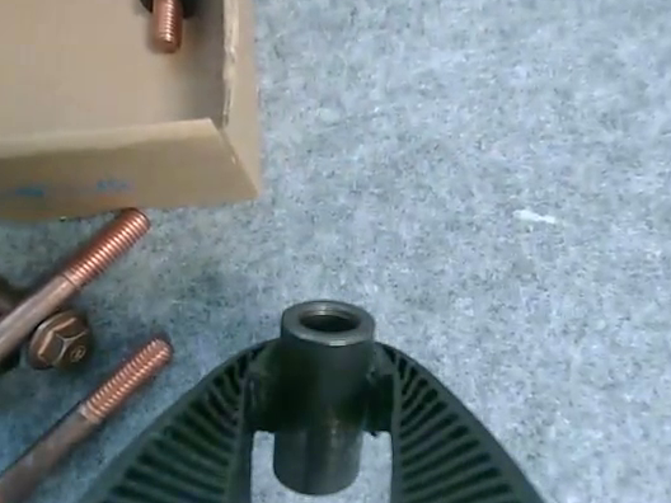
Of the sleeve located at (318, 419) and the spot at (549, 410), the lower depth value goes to the sleeve located at (318, 419).
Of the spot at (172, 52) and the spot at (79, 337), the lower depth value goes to the spot at (79, 337).
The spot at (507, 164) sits 7.2 in from the camera.
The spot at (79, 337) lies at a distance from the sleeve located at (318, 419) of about 3.7 in.
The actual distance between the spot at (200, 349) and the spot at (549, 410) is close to 4.2 in.
